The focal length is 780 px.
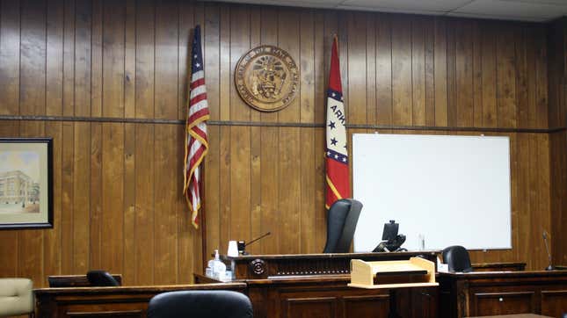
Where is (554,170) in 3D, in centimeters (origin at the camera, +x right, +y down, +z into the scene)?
(301, 13, 869)

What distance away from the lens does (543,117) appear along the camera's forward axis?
8.77 meters

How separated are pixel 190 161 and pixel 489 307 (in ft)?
9.99

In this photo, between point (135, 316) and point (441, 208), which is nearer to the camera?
point (135, 316)

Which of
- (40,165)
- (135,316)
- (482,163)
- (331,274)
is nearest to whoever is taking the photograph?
(135,316)

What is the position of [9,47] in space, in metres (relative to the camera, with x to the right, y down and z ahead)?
(-2.52, -1.02, 7.16)

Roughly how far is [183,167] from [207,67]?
1.02m

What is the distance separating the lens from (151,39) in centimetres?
756

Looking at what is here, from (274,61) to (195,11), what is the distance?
0.93 metres

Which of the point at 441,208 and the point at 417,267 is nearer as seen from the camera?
the point at 417,267

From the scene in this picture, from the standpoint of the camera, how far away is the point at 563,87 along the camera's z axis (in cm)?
855

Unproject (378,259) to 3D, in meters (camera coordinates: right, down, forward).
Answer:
(0.73, 0.77, 5.96)

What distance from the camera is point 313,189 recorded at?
7.94 meters

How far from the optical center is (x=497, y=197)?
8.57 meters

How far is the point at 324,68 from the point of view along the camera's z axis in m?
8.07

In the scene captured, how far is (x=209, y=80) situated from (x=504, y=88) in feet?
10.9

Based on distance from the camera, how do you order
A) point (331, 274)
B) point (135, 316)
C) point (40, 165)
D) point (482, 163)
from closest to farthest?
point (135, 316) < point (331, 274) < point (40, 165) < point (482, 163)

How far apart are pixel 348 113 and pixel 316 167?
0.66 m

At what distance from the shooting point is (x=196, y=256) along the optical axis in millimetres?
7523

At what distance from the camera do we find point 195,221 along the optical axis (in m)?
7.38

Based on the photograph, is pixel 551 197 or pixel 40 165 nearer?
pixel 40 165

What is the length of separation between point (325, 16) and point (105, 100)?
244 centimetres

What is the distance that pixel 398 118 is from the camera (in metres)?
8.28
